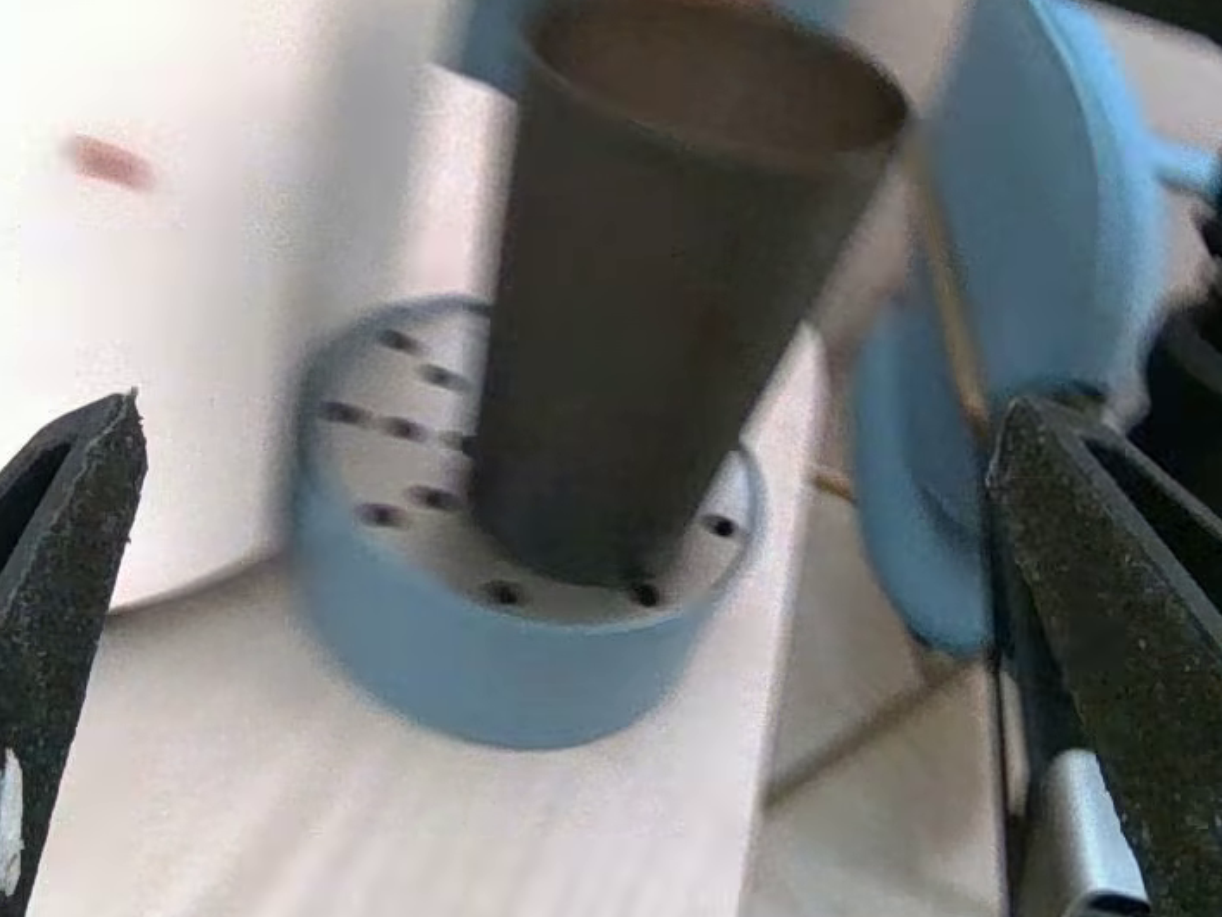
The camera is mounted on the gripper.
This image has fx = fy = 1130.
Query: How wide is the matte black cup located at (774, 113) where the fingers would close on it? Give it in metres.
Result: approx. 0.06 m
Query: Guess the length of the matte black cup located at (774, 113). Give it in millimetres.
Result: approx. 129 mm
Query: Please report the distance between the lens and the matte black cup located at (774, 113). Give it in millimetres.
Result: approx. 246 mm
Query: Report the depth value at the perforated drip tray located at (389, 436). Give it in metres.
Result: approx. 0.29 m
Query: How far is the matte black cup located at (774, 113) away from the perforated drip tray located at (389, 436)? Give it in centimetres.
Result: approx. 12 cm
